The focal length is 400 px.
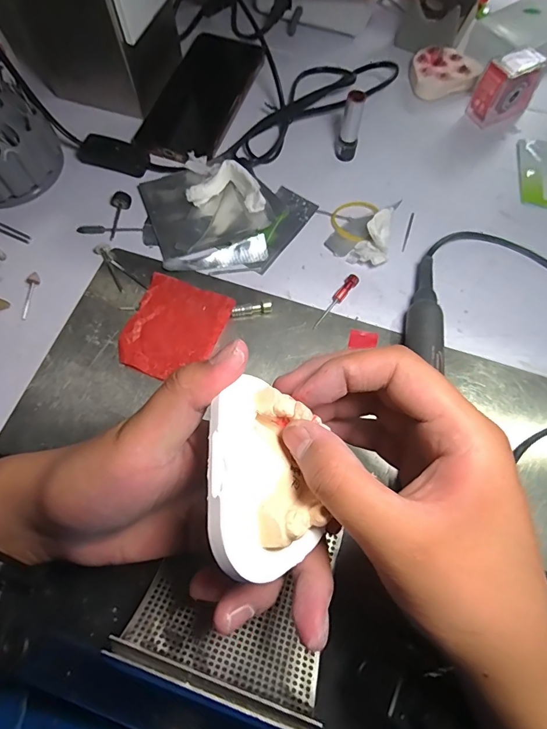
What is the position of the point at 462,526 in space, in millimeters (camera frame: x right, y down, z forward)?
(69, 59, 149)

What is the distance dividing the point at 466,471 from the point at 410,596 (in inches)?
1.99

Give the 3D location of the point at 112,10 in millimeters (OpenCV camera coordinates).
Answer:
(-128, -282, 322)

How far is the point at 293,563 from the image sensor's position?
0.161 m

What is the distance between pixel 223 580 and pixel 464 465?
0.118 meters

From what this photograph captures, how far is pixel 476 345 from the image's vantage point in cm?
32.0

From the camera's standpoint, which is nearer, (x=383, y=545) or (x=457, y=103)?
(x=383, y=545)

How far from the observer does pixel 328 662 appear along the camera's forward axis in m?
0.242

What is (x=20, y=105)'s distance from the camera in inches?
12.98

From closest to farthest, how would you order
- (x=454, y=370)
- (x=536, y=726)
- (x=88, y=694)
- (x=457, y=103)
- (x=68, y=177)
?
(x=536, y=726) < (x=88, y=694) < (x=454, y=370) < (x=68, y=177) < (x=457, y=103)

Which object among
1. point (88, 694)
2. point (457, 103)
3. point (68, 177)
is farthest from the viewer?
point (457, 103)

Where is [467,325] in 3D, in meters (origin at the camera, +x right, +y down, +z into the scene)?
(0.156, -0.031, 0.326)

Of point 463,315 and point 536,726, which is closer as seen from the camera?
point 536,726

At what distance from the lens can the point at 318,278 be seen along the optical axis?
0.342m

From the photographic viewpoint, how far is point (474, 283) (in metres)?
0.339

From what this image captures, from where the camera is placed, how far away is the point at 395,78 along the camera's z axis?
0.421m

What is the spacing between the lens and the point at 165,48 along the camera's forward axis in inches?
16.33

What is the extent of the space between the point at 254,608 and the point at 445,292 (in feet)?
0.900

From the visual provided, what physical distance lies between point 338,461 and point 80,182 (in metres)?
0.367

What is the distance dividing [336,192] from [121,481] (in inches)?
12.62

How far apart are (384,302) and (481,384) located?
9.7cm

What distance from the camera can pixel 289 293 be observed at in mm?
336
